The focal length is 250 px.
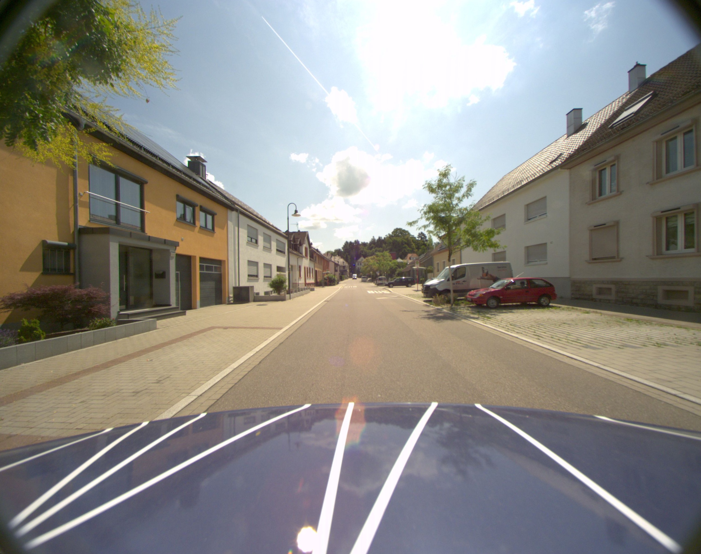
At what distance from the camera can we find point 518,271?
689 inches

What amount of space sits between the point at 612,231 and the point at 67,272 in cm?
2075

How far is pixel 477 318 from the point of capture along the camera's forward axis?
384 inches

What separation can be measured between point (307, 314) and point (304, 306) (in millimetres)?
3069

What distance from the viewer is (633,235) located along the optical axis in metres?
10.3

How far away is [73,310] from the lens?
6.61 m

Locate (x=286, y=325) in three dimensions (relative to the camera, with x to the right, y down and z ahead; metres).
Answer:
(-2.35, 1.67, 8.90)

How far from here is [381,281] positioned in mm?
47269

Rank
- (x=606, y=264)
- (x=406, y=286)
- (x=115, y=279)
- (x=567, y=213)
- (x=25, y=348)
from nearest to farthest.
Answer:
(x=25, y=348) < (x=115, y=279) < (x=606, y=264) < (x=567, y=213) < (x=406, y=286)

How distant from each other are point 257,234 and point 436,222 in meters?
15.6

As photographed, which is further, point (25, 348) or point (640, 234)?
point (640, 234)

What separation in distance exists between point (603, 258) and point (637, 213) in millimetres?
2222

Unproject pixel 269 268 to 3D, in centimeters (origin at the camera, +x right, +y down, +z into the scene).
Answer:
(-809, -113, 2409)

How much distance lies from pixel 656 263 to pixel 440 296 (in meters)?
8.50

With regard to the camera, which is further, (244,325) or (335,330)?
(244,325)

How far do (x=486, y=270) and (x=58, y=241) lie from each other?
1831 cm

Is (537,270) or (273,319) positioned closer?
(273,319)

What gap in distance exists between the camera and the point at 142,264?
10.1 m

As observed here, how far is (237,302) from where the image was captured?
53.9 feet

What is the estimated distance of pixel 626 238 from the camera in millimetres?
10557

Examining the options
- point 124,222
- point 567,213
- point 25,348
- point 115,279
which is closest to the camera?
point 25,348

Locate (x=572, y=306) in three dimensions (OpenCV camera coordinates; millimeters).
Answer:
(10806, 1303, 12063)

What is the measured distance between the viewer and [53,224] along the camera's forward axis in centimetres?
717
